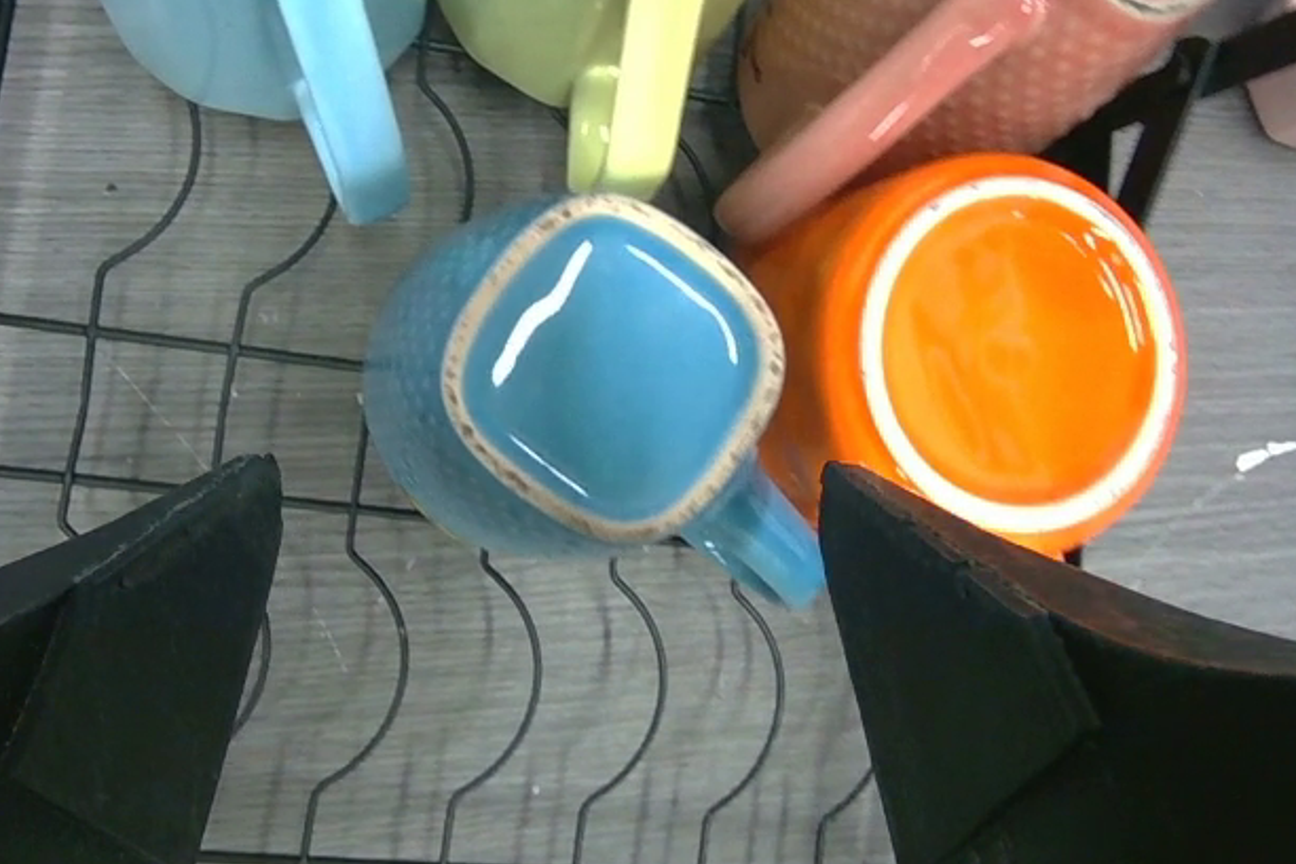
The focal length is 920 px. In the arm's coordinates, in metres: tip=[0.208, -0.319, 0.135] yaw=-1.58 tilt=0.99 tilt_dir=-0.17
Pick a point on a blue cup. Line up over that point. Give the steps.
Blue cup: pixel (597, 377)
Spot straight below the gripper: (546, 491)
Offset right in the picture ≈ 0.005 m
Offset up in the picture ≈ 0.018 m
Picture right, in the arm's axes = (cos(yaw), sin(yaw)) = (cos(-1.58), sin(-1.58)) = (-0.009, -1.000)
Picture up, in the arm's axes = (-sin(yaw), cos(yaw)) = (1.000, -0.009)
Move = offset right * picture right + offset up * picture up = 0.005 * (-0.009, -1.000) + 0.018 * (1.000, -0.009) = (0.018, -0.005) m
Target = tip + move = (0.208, -0.319) + (0.018, -0.005) = (0.226, -0.324) m
Distance to move = sqrt(0.018^2 + (-0.005)^2) = 0.019 m
Lined up before moving (within 0.02 m)? 0.019 < 0.02, so yes
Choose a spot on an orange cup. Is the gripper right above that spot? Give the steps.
Orange cup: pixel (1001, 345)
Spot straight below the gripper: (546, 491)
Offset right in the picture ≈ 0.093 m
Offset up in the picture ≈ 0.028 m
Picture right, in the arm's axes = (cos(yaw), sin(yaw)) = (cos(-1.58), sin(-1.58)) = (-0.009, -1.000)
Picture up, in the arm's axes = (-sin(yaw), cos(yaw)) = (1.000, -0.009)
Move = offset right * picture right + offset up * picture up = 0.093 * (-0.009, -1.000) + 0.028 * (1.000, -0.009) = (0.027, -0.093) m
Target = tip + move = (0.208, -0.319) + (0.027, -0.093) = (0.235, -0.412) m
Distance to move = sqrt(0.027^2 + (-0.093)^2) = 0.097 m
Lined up (within 0.02 m)? 0.097 >= 0.02, so no
